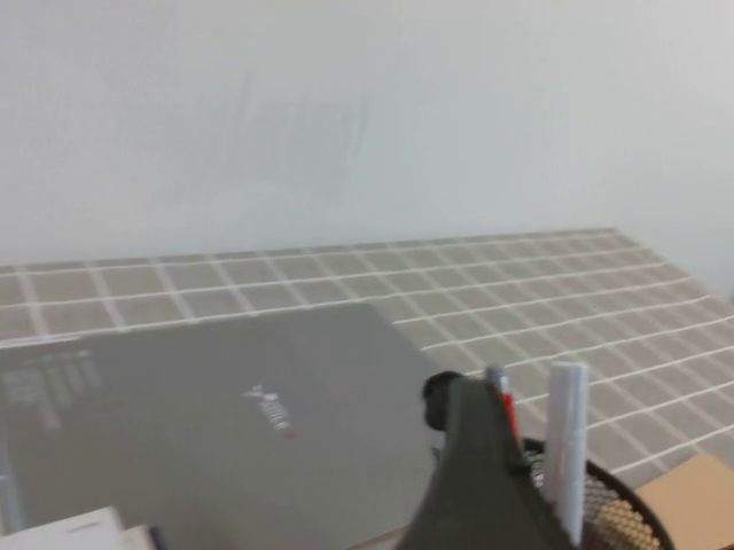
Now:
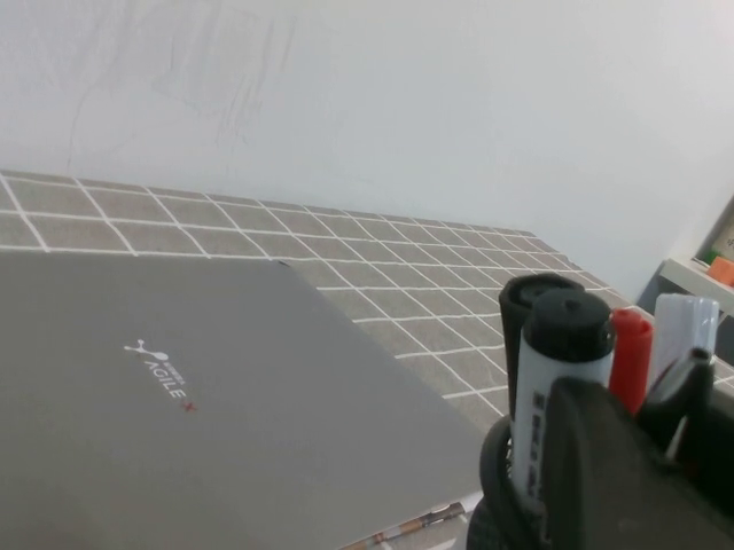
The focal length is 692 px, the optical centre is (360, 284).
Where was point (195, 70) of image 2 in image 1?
[287, 159]
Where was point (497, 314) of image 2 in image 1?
[559, 323]
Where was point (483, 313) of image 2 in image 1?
[546, 324]
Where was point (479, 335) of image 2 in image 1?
[538, 346]
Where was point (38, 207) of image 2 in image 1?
[185, 286]
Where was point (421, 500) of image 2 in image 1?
hidden
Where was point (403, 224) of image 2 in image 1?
[481, 243]
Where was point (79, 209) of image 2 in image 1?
[213, 281]
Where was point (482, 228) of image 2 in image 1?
[562, 233]
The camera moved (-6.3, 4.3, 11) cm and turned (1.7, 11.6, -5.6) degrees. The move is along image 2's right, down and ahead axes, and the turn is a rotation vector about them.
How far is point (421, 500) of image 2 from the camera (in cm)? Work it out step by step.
In image 1: hidden, so can't triangulate
Estimated depth ≈ 29.5 cm
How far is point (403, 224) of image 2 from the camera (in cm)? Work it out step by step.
In image 1: (481, 243)
Lens distortion: small
With the camera's turn undone = (481, 243) rotated by (-1.7, -11.6, 5.6) degrees = (342, 269)
Shift in x = 342 - 403 = -61 px
Pixels from centre = 342 - 360 = -18 px
Depth = (focal length · move right - pixels from centre · move ahead) / shift = (692 · (-6.3) - (-18) · 11) / (-61) = (-4359.6 - (-198)) / (-61) = -4161.6 / (-61) = 68.2 cm
